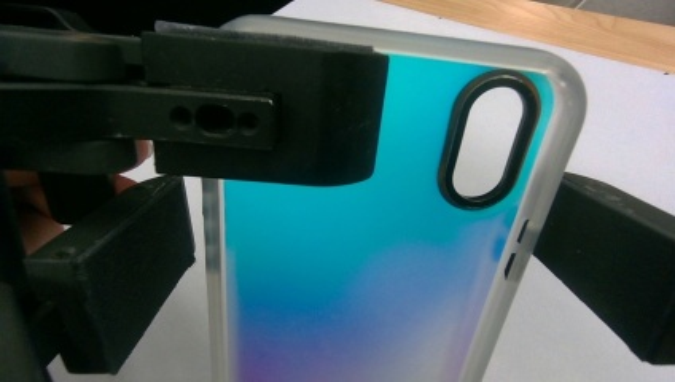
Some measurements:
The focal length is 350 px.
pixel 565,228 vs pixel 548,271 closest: Pixel 565,228.
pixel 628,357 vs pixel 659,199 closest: Pixel 628,357.
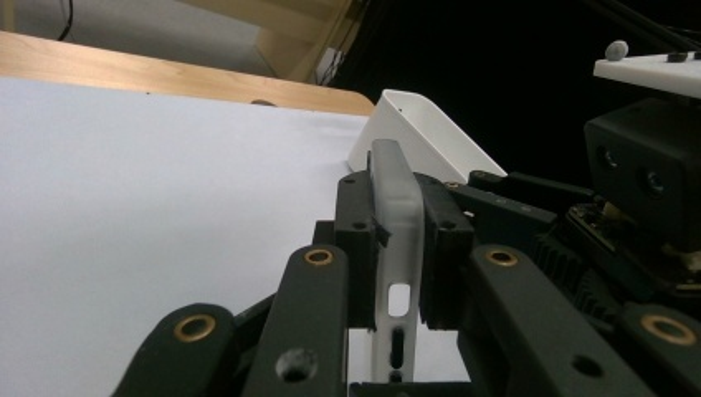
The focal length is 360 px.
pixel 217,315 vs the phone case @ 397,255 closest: Pixel 217,315.
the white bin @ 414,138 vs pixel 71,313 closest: Pixel 71,313.
